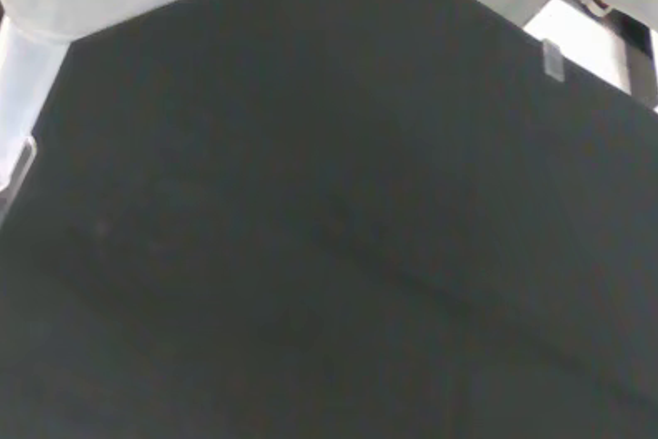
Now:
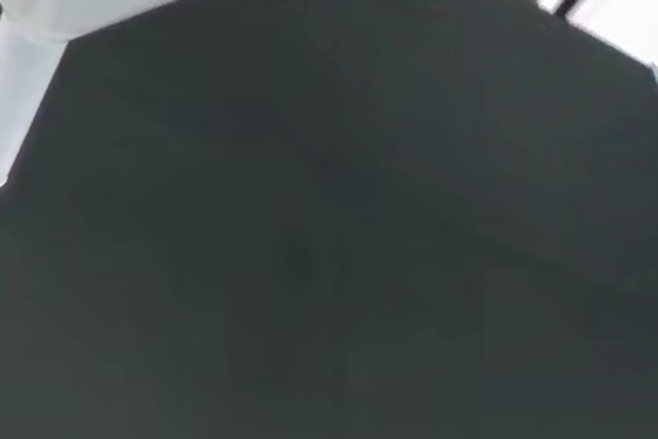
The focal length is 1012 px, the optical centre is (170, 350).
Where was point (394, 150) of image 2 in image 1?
[523, 281]
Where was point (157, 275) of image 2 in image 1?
[271, 405]
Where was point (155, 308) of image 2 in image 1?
out of view
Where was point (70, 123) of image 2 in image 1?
[195, 234]
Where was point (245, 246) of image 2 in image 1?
[363, 379]
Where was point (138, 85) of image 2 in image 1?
[266, 196]
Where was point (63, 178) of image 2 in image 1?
[183, 293]
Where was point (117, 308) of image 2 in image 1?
out of view
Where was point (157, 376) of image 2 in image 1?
out of view
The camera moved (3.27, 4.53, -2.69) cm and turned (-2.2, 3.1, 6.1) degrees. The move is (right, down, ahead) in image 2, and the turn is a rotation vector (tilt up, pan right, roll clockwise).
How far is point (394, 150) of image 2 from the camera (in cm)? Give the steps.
In image 1: (523, 281)
Lens distortion: small
Without the rotation = (523, 281) rotated by (2.2, -3.1, -6.1) degrees = (453, 210)
Parallax in y = 210 − 150 = 60 px
Pixels from centre = 210 − 350 = -140 px
Depth = (focal length × move down − pixels from centre × move ahead) / parallax = (1012 × 4.53 − (-140) × (-2.69)) / 60 = (4584.36 − 376.6) / 60 = 4207.76 / 60 = 70.1 cm
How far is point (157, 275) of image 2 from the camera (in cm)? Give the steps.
In image 1: (271, 405)
Lens distortion: small
Without the rotation = (271, 405) rotated by (2.2, -3.1, -6.1) degrees = (219, 358)
Parallax in y = 358 − 275 = 83 px
Pixels from centre = 358 − 350 = 8 px
Depth = (focal length × move down − pixels from centre × move ahead) / parallax = (1012 × 4.53 − 8 × (-2.69)) / 83 = (4584.36 − (-21.52)) / 83 = 4605.88 / 83 = 55.5 cm
